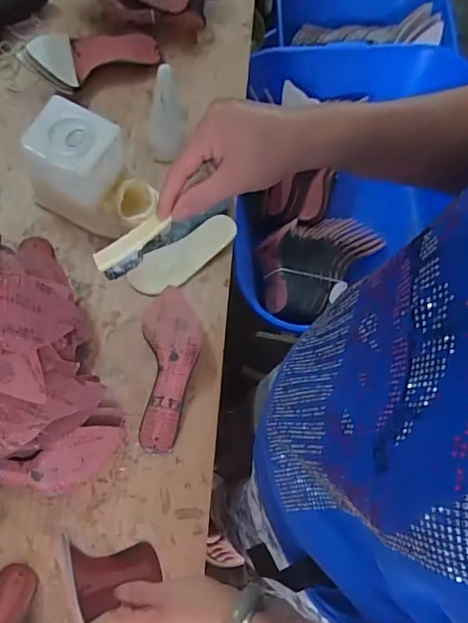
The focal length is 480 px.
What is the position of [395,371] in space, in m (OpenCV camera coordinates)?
(0.083, 0.038, 0.270)

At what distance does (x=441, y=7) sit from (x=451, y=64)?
1.781ft

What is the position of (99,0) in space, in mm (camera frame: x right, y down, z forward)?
(-242, -496, 909)

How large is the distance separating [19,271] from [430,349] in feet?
1.802

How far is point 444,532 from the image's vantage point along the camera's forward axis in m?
0.198

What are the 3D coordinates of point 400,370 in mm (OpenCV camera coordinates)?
(84, 37, 267)

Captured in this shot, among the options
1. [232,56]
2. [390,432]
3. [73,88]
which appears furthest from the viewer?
[232,56]

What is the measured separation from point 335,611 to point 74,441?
376 millimetres

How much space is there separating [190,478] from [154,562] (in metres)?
0.164

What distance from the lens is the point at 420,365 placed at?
0.831ft

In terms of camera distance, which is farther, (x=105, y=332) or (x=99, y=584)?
(x=105, y=332)

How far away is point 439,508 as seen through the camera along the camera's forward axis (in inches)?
7.92

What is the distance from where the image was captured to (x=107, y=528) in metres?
0.595

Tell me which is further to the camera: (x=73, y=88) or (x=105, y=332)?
(x=73, y=88)

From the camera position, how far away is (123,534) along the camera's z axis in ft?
1.953

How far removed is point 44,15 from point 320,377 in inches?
34.93

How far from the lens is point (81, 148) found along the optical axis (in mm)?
693

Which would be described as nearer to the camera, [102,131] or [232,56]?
[102,131]

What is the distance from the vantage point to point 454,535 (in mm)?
194

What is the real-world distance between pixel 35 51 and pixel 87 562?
0.742m

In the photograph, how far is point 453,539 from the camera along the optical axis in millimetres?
194

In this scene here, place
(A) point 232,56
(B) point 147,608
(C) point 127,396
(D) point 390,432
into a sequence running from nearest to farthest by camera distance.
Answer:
(D) point 390,432
(B) point 147,608
(C) point 127,396
(A) point 232,56

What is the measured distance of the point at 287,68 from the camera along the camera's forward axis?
1099mm
